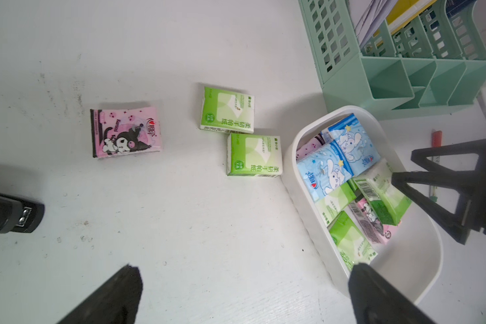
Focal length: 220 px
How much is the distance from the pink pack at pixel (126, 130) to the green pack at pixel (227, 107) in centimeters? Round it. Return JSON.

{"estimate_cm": 13}

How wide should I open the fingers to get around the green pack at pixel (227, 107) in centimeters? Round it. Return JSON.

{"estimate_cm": 7}

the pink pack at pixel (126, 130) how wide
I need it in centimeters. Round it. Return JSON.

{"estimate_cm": 5}

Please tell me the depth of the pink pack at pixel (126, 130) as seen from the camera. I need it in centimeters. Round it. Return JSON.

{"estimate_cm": 26}

